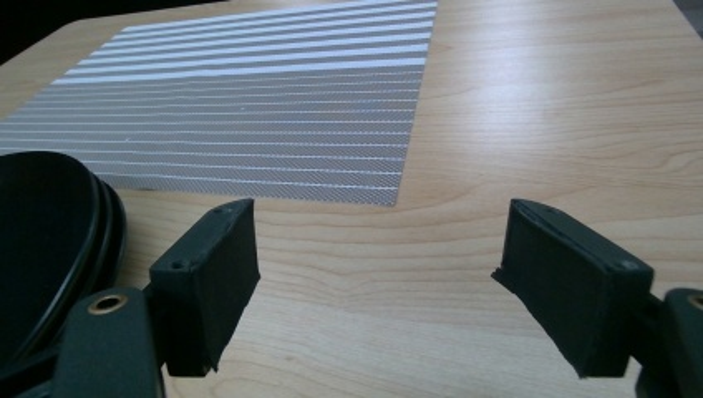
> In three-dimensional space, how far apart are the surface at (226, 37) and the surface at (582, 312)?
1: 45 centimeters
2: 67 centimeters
1
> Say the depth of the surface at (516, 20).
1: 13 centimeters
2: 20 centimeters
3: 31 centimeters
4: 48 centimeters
3
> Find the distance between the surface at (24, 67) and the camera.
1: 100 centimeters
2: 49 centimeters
2
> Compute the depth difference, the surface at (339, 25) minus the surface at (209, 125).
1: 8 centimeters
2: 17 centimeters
1
